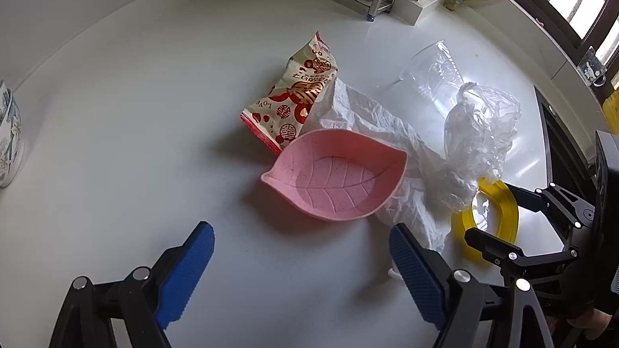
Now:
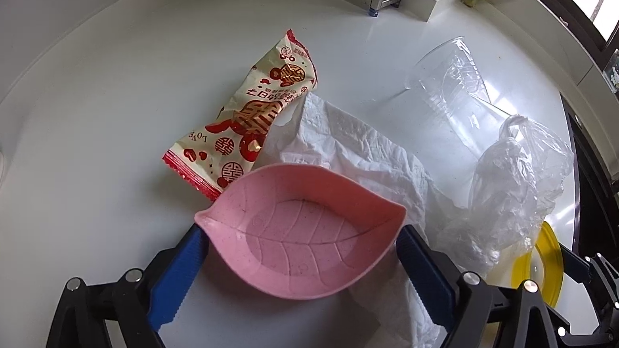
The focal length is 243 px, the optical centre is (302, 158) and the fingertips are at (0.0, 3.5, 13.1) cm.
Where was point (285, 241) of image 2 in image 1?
[326, 187]
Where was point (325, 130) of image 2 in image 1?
[347, 105]
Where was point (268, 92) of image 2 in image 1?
[307, 76]
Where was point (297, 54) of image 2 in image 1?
[323, 50]
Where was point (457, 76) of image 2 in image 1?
[439, 69]
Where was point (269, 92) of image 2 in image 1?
[308, 77]
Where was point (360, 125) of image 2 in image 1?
[370, 101]
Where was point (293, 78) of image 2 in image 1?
[322, 68]
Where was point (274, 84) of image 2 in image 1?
[309, 71]
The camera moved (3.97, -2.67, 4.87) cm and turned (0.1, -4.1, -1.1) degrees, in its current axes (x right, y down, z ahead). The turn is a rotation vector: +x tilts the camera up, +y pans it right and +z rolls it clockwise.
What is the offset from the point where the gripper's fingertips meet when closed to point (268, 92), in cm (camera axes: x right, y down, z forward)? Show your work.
Match in image 1: (307, 76)
Lens distortion: small
With the camera's turn undone = (307, 76) rotated by (-0.1, 4.1, 1.1) degrees = (326, 76)
Shift in x = 326 − 268 = 58 px
Pixels from centre = 326 − 302 = 24 px
Depth = (focal length × move right − pixels from centre × move ahead) / shift = (243 × 3.97 − 24 × 4.87) / 58 = (964.71 − 116.88) / 58 = 847.83 / 58 = 14.6 cm
Right of the camera ≈ -2.1 cm
Down from the camera ≈ -4.2 cm
From the fingertips = (right, down, depth) − fingertips = (-2.1, -4.2, 14.6) − (0.0, 3.5, 13.1) = (-2.1, -7.7, 1.5) cm
Between the fingers? no
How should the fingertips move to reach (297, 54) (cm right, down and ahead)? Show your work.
Match in image 1: (323, 50)
Lens distortion: small
With the camera's turn undone = (323, 50) rotated by (-0.1, 4.1, 1.1) degrees = (343, 50)
Shift in x = 343 − 297 = 46 px
Pixels from centre = 343 − 302 = 41 px
Depth = (focal length × move right − pixels from centre × move ahead) / shift = (243 × 3.97 − 41 × 4.87) / 46 = (964.71 − 199.67) / 46 = 765.04 / 46 = 16.6 cm
Right of the camera ≈ -0.4 cm
Down from the camera ≈ -7.6 cm
From the fingertips = (right, down, depth) − fingertips = (-0.4, -7.6, 16.6) − (0.0, 3.5, 13.1) = (-0.4, -11.1, 3.5) cm
Between the fingers? no
